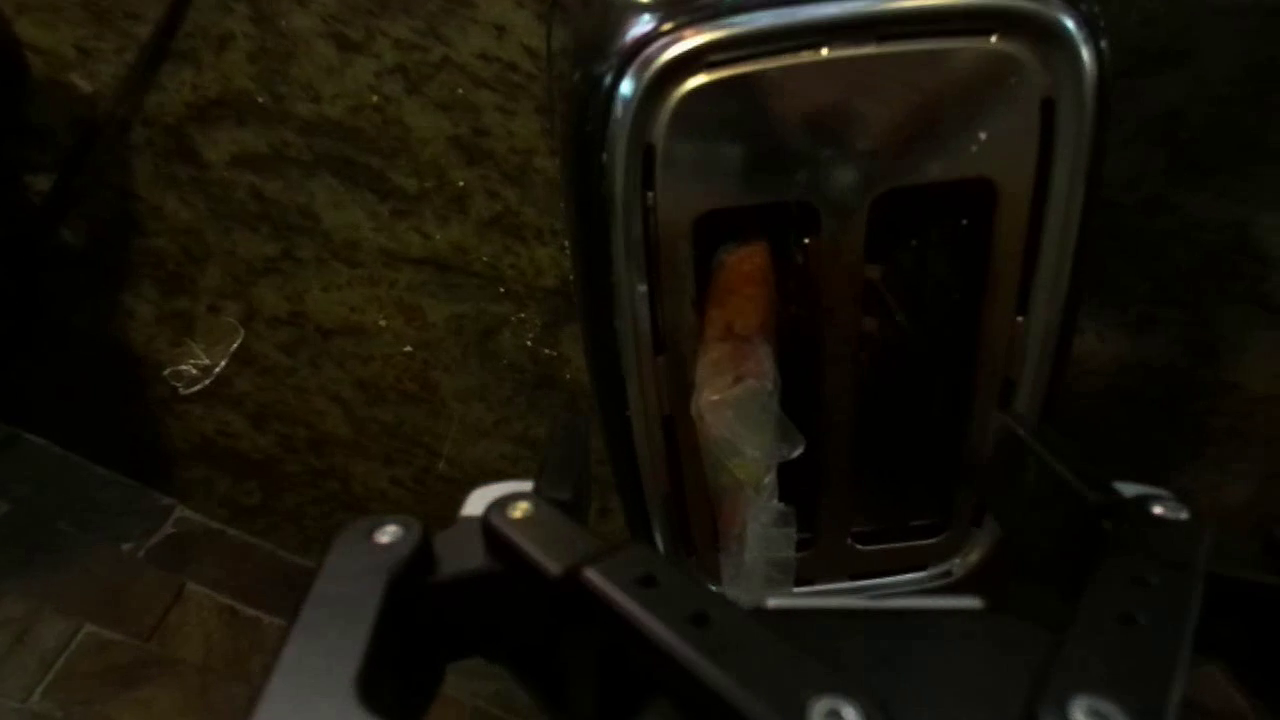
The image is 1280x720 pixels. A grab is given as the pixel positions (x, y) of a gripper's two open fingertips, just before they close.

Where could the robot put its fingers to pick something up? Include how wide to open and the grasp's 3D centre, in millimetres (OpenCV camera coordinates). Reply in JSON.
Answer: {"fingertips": [[660, 437], [812, 430]], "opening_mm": 47, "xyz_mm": [28, 22, 224]}

